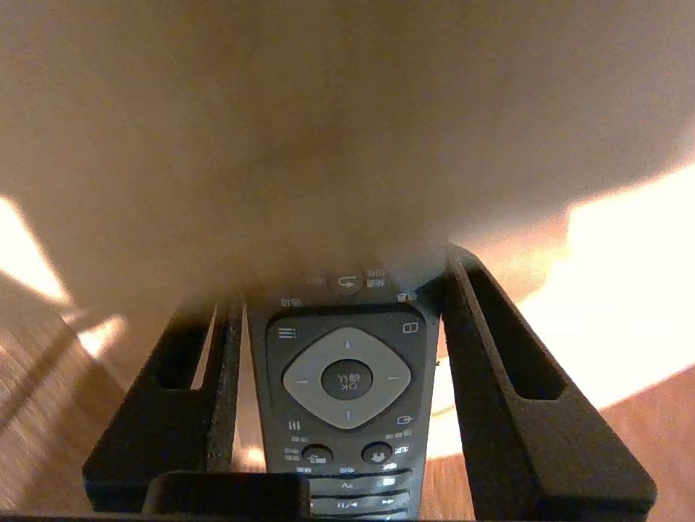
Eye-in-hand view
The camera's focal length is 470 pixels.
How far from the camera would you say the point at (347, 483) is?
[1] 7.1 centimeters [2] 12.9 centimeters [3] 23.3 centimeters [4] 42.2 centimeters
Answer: 2
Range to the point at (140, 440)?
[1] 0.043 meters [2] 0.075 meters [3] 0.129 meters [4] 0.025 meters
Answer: 2
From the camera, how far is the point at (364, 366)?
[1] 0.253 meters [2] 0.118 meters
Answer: 2
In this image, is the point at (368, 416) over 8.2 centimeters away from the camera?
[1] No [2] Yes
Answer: 2
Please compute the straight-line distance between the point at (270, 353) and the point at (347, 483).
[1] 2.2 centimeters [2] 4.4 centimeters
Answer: 2
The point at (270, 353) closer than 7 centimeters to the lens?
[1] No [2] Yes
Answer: 1
